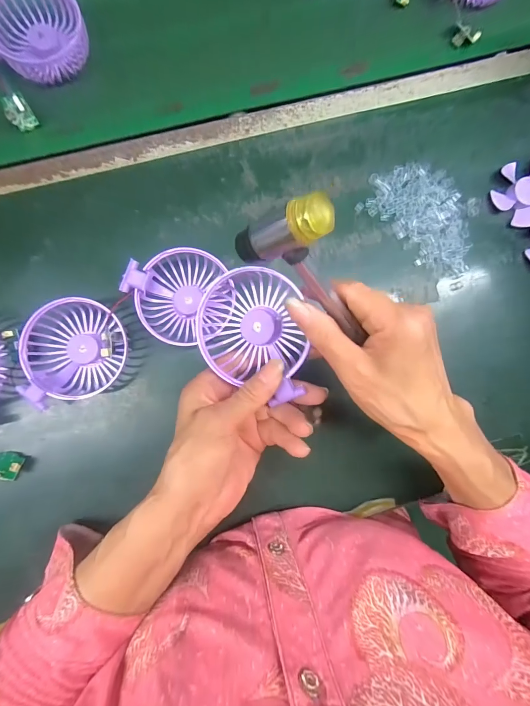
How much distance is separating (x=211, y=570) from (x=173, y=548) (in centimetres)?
5.3

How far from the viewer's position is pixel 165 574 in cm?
23.4

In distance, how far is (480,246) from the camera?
35.5 cm

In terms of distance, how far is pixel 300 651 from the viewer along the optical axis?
193 millimetres

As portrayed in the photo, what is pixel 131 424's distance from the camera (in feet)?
1.060

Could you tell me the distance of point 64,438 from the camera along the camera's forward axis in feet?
1.032

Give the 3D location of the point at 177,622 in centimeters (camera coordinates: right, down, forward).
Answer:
(-5.9, 18.2, 22.2)

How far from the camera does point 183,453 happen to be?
0.207 m

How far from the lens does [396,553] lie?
255 mm

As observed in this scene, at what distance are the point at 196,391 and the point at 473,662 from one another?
8.98 inches

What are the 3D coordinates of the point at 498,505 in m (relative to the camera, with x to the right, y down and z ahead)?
(0.160, 0.105, 0.228)

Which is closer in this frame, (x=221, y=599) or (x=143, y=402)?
(x=221, y=599)

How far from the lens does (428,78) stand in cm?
36.5

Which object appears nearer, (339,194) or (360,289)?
(360,289)

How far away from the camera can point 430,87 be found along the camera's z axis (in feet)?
1.194

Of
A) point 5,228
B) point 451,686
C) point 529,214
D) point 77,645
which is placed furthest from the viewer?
point 529,214

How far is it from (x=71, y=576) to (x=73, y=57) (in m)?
0.466

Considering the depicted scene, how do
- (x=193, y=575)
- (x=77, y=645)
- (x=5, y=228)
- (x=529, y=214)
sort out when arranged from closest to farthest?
(x=77, y=645)
(x=193, y=575)
(x=5, y=228)
(x=529, y=214)

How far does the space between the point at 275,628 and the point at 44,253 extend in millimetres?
366

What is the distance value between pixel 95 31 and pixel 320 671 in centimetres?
58.6

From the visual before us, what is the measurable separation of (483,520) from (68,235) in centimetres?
43.2

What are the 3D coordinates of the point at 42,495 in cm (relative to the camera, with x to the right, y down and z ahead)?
(-21.6, 13.8, 31.6)

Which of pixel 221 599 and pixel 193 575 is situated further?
pixel 193 575
